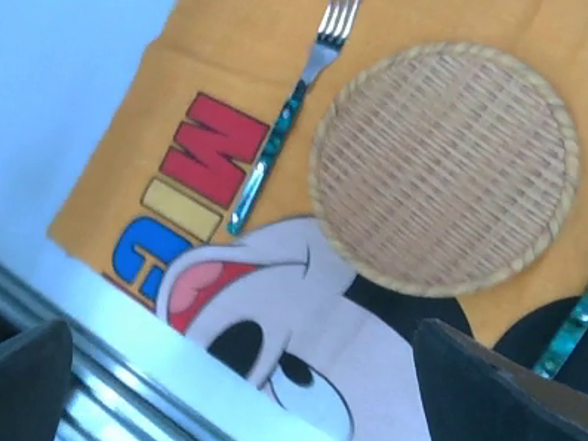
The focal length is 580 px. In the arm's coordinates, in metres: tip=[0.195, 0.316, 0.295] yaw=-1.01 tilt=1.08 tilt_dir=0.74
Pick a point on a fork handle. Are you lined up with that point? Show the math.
Fork handle: at (264, 165)
Where the gripper would land if lowered straight down: (376, 347)
Gap right in the picture ≈ -0.082 m
Gap up in the picture ≈ 0.144 m
Picture right, in the arm's axes = (cos(yaw), sin(yaw)) = (cos(-1.01), sin(-1.01)) = (0.532, -0.847)
Picture up, in the arm's axes = (-sin(yaw), cos(yaw)) = (0.847, 0.532)
Move = gap right * picture right + gap up * picture up = -0.082 * (0.532, -0.847) + 0.144 * (0.847, 0.532) = (0.078, 0.146) m
Goal = tip + move = (0.195, 0.316) + (0.078, 0.146) = (0.273, 0.462) m
Length of the move = sqrt(0.078^2 + 0.146^2) = 0.166 m
Lined up (within 0.02 m)? 0.166 >= 0.02, so no
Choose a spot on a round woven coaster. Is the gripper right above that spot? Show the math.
Round woven coaster: at (445, 159)
Where the gripper would land if lowered straight down: (376, 347)
Gap right in the picture ≈ 0.054 m
Gap up in the picture ≈ 0.134 m
Picture right, in the arm's axes = (cos(yaw), sin(yaw)) = (cos(-1.01), sin(-1.01)) = (0.532, -0.847)
Picture up, in the arm's axes = (-sin(yaw), cos(yaw)) = (0.847, 0.532)
Move = gap right * picture right + gap up * picture up = 0.054 * (0.532, -0.847) + 0.134 * (0.847, 0.532) = (0.142, 0.026) m
Goal = tip + move = (0.195, 0.316) + (0.142, 0.026) = (0.337, 0.342) m
Length of the move = sqrt(0.142^2 + 0.026^2) = 0.144 m
Lined up (within 0.02 m)? 0.144 >= 0.02, so no
